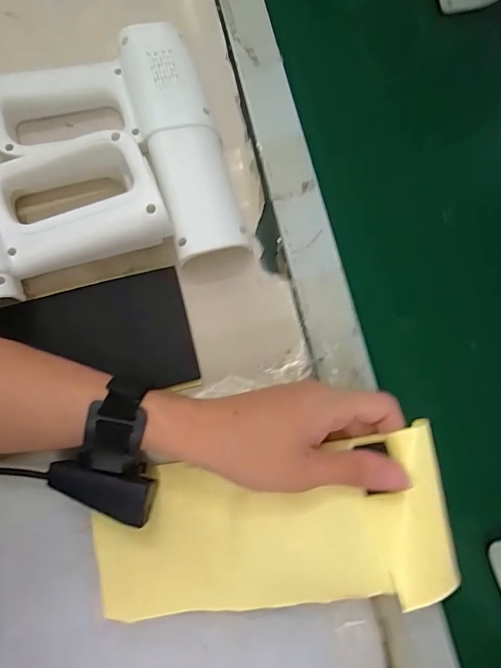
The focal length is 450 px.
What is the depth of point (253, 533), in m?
0.293
